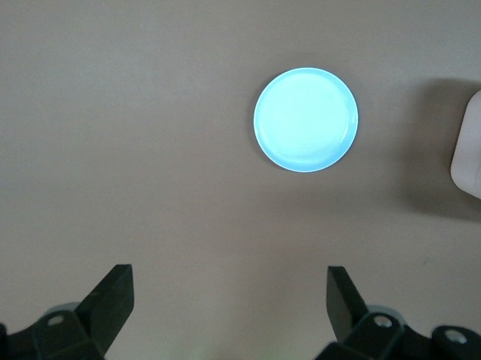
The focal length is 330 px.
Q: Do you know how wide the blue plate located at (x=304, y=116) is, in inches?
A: about 7.3in
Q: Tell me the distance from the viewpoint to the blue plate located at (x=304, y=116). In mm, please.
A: about 599mm
